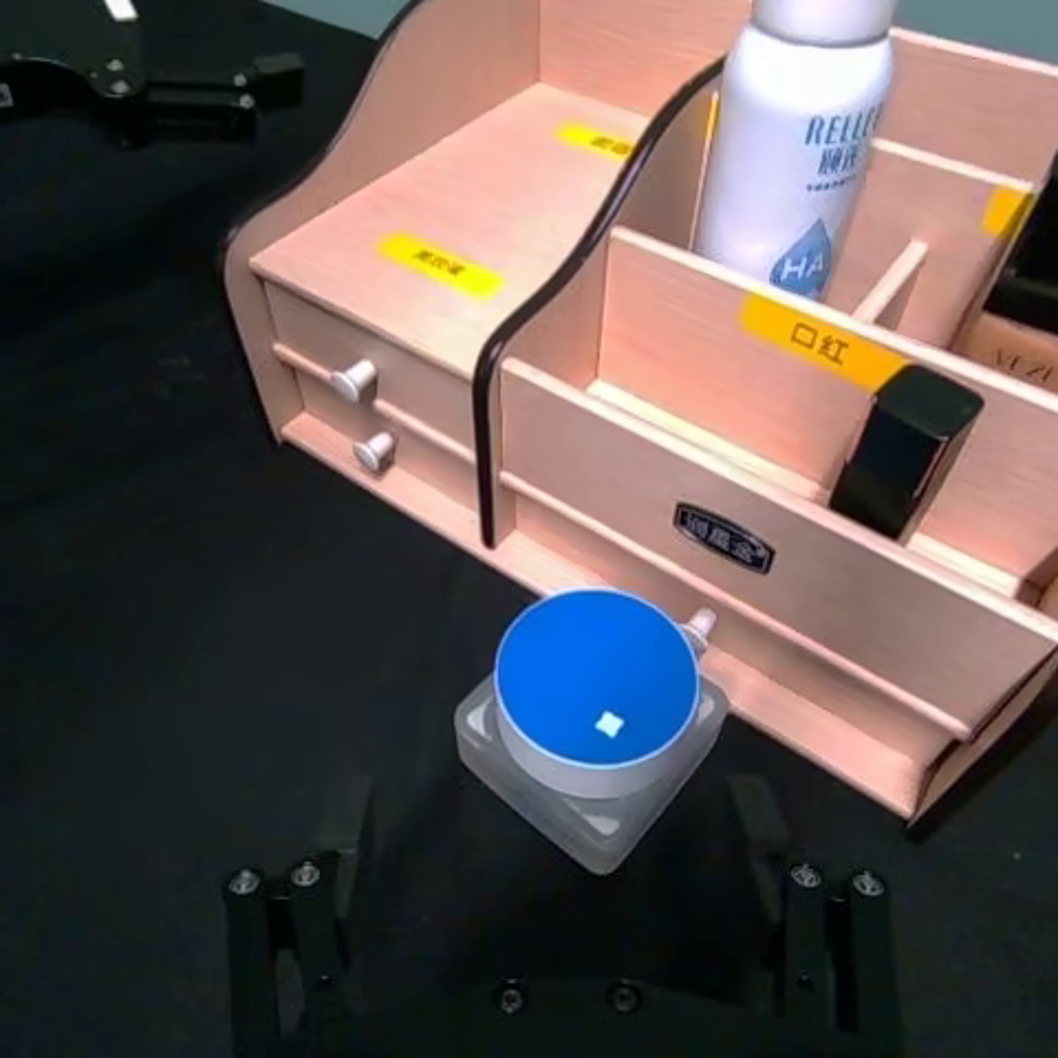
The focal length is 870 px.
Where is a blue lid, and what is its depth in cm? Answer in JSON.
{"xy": [600, 697], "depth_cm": 23.3}
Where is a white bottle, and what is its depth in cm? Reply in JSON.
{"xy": [799, 133], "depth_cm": 22.4}
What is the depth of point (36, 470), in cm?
35.1
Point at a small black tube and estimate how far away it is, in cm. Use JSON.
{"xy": [902, 446], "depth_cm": 19.5}
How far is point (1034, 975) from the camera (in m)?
0.229
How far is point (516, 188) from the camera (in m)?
0.326
